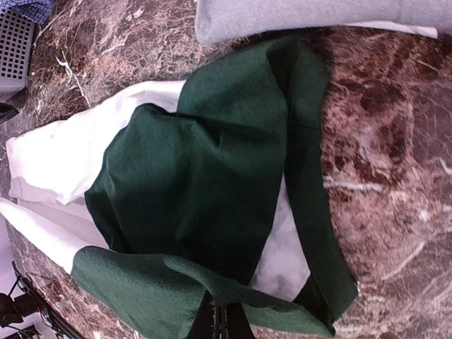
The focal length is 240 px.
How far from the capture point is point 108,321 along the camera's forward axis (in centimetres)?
30.3

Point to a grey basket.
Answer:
(14,49)

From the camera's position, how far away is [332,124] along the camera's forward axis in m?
0.148

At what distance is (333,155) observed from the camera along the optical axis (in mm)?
150

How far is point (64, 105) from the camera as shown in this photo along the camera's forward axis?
11.31 inches

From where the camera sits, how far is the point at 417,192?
0.410 feet

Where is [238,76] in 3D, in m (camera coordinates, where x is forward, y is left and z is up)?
(0.139, -0.011, 0.057)

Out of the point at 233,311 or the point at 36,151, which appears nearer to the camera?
the point at 233,311

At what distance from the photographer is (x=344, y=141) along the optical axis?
5.74 inches

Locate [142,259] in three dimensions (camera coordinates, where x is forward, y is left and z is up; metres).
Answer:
(0.151, 0.052, -0.061)

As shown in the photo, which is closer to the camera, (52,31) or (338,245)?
(338,245)

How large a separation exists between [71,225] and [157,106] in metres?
0.224

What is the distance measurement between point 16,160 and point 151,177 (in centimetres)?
40.7

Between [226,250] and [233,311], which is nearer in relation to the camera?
[233,311]

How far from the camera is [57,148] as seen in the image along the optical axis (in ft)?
0.898

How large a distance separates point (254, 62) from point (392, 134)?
0.332 ft

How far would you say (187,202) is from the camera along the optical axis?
0.190 meters

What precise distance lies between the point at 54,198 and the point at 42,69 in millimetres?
233
